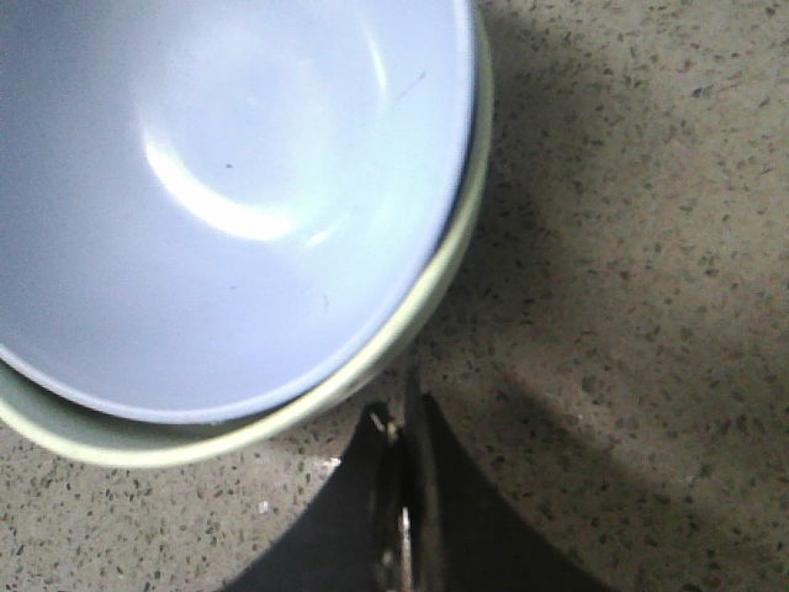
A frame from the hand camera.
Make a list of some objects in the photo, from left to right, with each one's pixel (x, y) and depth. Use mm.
light green bowl: [54, 423], 122 mm
light blue bowl: [208, 209], 161 mm

